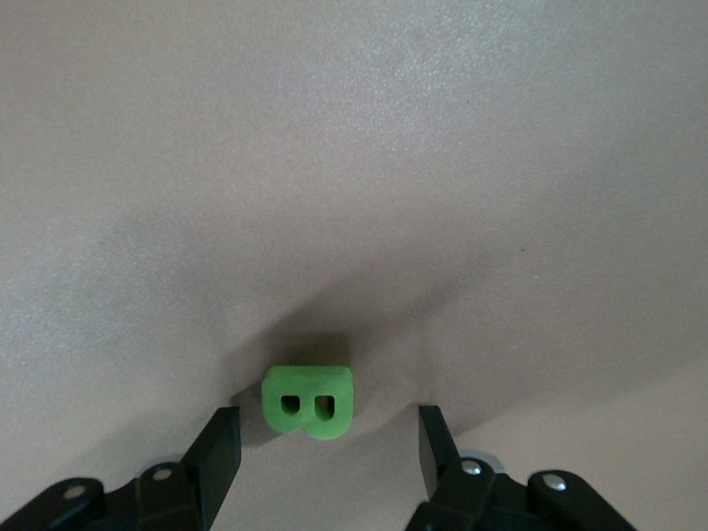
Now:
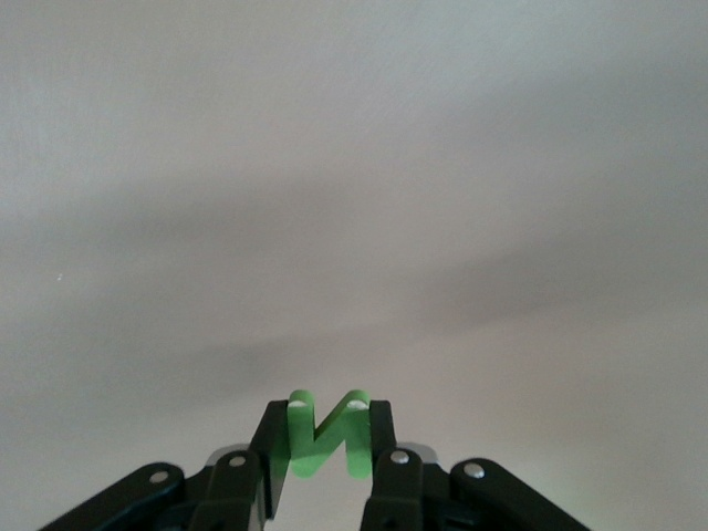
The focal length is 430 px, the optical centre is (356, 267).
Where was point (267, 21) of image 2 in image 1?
[91, 249]
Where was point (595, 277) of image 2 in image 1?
out of view
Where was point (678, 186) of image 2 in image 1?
out of view
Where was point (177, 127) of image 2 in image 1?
[37, 421]
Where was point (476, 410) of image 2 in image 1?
out of view
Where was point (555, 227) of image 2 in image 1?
[633, 354]
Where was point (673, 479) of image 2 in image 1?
out of view
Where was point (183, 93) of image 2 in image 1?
[25, 378]
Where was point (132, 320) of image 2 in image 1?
out of view
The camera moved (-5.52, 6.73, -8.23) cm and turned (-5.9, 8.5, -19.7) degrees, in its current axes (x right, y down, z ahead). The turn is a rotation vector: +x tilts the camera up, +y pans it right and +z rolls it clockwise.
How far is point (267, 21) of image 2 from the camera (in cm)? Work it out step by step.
Match in image 1: (91, 249)
Lens distortion: small
Corrected for the turn = (91, 249) rotated by (5.9, -8.5, 19.7) degrees = (21, 88)
Disparity in x = 21 − 267 = -246 px
Pixels from centre = 21 − 356 = -335 px
Depth = (focal length × move right − pixels from centre × move ahead) ÷ disparity = (430 × (-5.52) − (-335) × (-8.23)) ÷ (-246) = (-2373.6 − 2757.05) ÷ (-246) = -5130.65 ÷ (-246) = 20.9 cm
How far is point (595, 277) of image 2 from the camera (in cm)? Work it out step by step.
Match in image 1: out of view, so can't triangulate
Depth by eye ≈ 26.7 cm
